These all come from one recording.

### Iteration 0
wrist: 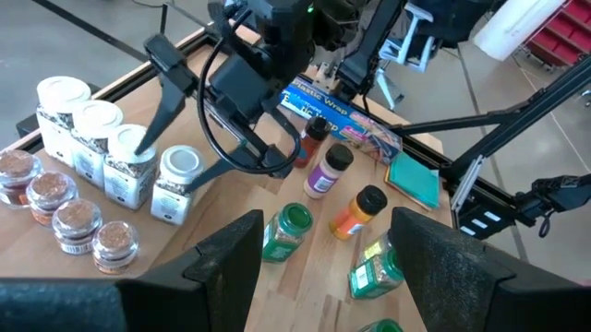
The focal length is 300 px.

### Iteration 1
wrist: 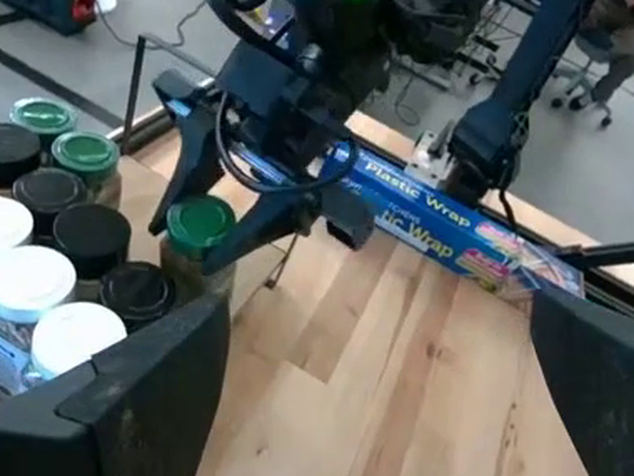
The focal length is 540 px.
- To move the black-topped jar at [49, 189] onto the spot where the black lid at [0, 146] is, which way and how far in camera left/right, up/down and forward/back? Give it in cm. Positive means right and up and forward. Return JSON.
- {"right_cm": -3.7, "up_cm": 2.9, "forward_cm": 0.9}
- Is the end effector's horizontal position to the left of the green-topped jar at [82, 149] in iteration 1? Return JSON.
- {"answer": false}
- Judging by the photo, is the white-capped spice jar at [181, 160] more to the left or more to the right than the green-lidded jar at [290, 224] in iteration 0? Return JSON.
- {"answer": "left"}
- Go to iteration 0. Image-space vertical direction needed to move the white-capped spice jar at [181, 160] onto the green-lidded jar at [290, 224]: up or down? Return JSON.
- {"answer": "down"}
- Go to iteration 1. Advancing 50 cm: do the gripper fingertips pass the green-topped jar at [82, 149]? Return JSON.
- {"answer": true}
